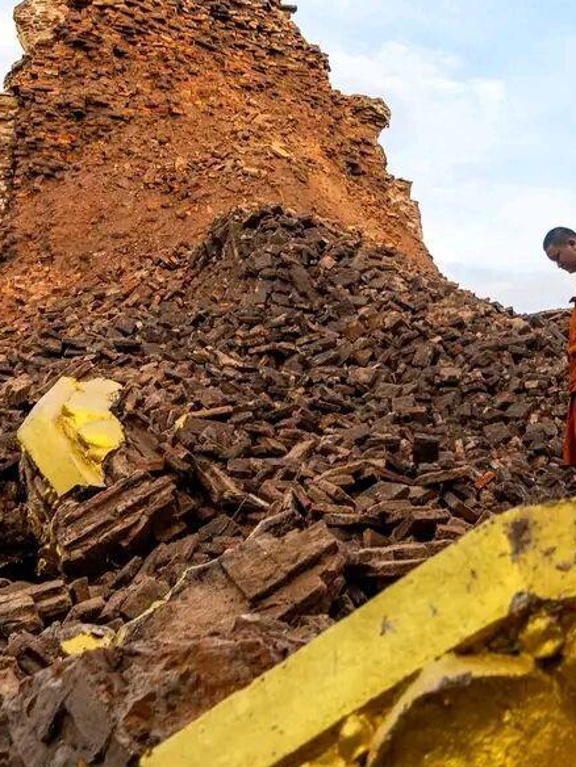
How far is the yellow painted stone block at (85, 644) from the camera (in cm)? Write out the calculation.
Opposite edges: (61, 651), (110, 636)
Actual span ≈ 20.9 cm
Span in the image = √((110 - 61)² + (651 - 636)²) = 51 px
Focal length ≈ 1070 px
Depth = focal length · actual span / span in the image = 1070 · 20.9 / 51 = 438.5 cm
